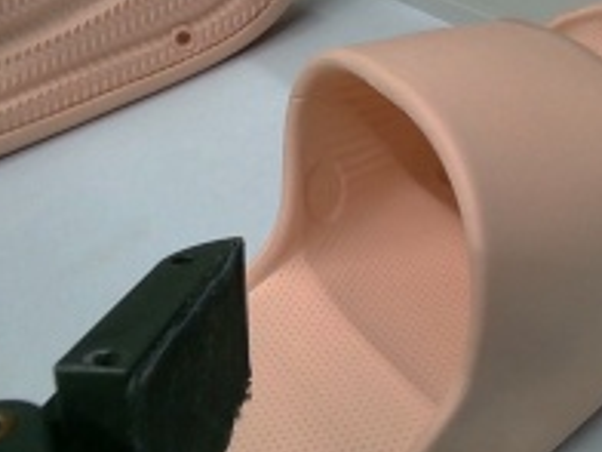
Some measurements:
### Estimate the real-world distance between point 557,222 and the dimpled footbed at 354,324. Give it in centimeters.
7.4 cm.

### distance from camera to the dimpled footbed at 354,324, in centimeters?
19.2 cm.

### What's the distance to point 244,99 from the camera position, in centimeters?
33.0 cm.

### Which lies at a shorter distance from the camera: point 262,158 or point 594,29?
Point 594,29.

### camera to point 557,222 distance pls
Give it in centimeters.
13.6 cm.

